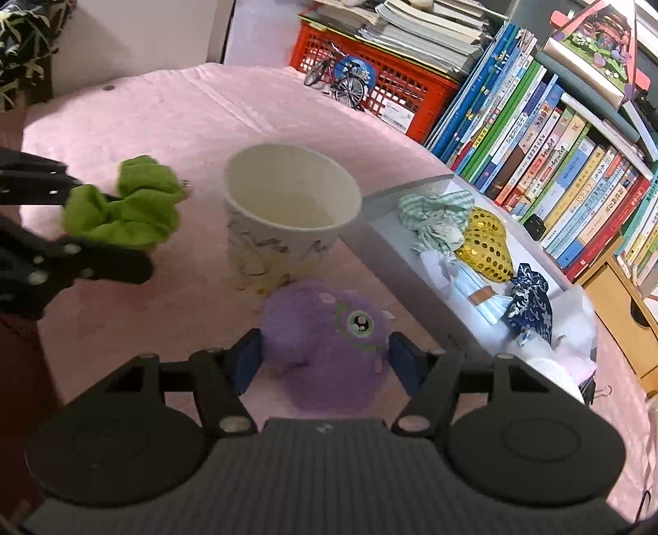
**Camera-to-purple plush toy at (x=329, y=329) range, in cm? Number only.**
12.8

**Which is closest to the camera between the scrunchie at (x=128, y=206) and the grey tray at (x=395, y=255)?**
scrunchie

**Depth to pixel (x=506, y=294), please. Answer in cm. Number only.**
27.8

